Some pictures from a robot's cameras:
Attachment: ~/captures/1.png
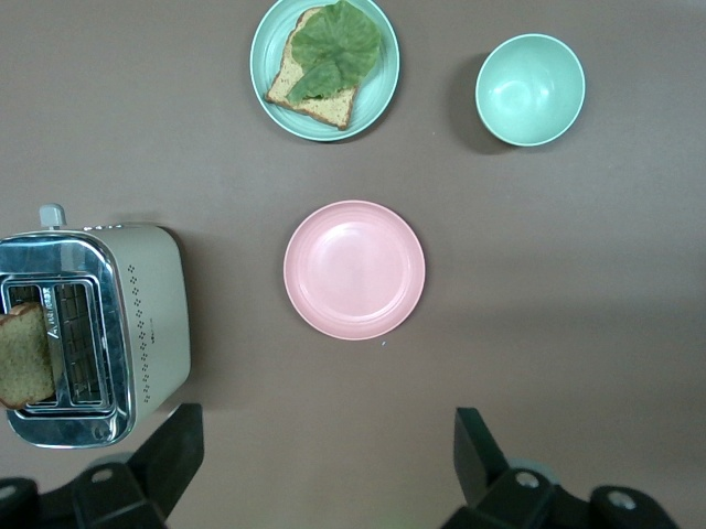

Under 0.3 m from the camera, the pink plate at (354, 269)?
Nope
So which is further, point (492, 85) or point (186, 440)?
point (492, 85)
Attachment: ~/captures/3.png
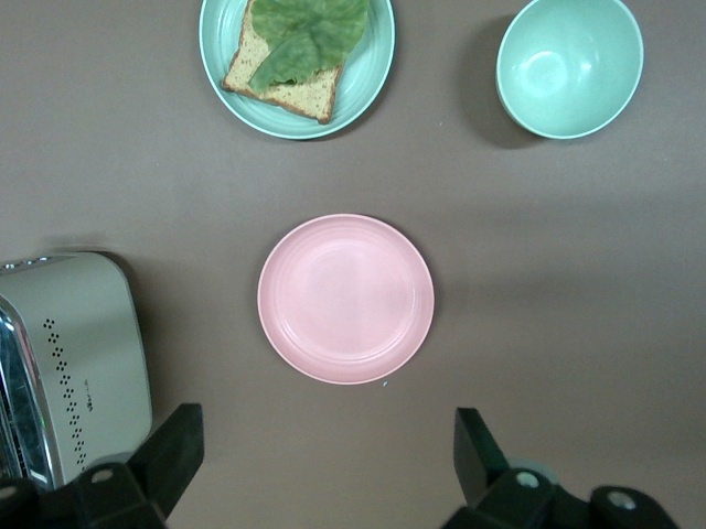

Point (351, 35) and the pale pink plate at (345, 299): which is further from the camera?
pale pink plate at (345, 299)
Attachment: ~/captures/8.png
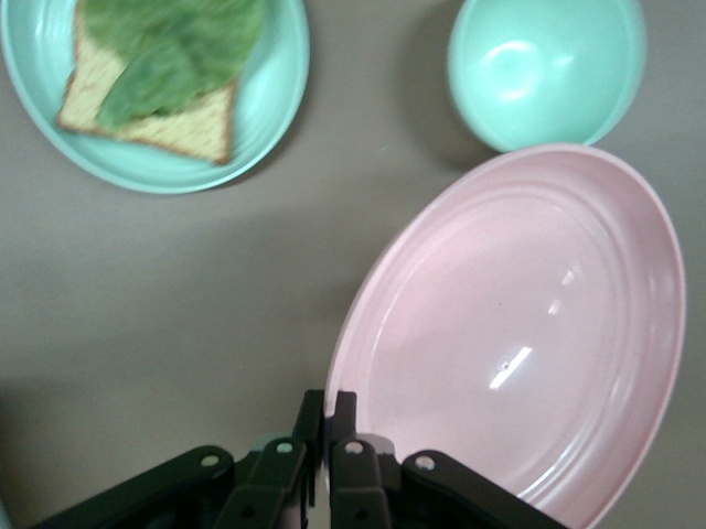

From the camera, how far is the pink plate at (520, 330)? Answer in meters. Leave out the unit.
0.199
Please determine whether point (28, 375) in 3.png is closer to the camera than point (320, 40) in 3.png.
Yep
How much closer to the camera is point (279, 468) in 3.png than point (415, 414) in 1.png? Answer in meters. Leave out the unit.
0.101
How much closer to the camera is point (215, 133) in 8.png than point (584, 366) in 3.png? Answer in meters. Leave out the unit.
0.207
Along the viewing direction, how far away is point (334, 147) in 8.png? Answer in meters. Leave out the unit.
0.341
